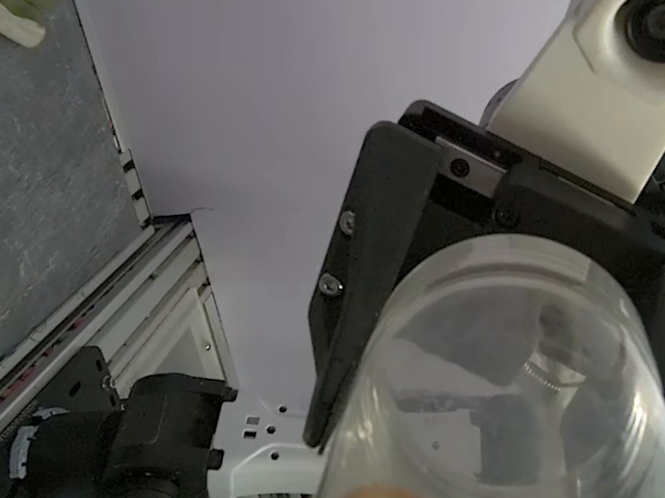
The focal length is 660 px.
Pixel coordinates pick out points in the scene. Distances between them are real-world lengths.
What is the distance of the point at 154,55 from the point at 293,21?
0.14 metres

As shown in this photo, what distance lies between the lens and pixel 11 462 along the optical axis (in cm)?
50.8

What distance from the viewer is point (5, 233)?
53.6cm

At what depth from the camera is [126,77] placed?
2.374ft

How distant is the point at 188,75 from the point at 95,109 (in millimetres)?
101

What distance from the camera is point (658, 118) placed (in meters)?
0.15

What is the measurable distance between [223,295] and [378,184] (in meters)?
0.70

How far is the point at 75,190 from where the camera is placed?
24.35 inches

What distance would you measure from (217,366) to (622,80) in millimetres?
734

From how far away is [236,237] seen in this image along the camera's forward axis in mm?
788

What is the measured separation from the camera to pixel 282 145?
730 mm

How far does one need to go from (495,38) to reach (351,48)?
5.63 inches

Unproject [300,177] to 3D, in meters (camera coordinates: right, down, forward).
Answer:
(-0.025, -0.072, 0.739)

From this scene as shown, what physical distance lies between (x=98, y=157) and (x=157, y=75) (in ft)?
0.37

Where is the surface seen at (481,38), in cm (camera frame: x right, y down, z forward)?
(15.2, -19.6, 64.2)

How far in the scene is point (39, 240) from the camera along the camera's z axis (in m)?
0.57

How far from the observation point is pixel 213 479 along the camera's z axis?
471mm

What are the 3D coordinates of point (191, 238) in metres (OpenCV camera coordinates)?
(-0.147, -0.010, 0.795)
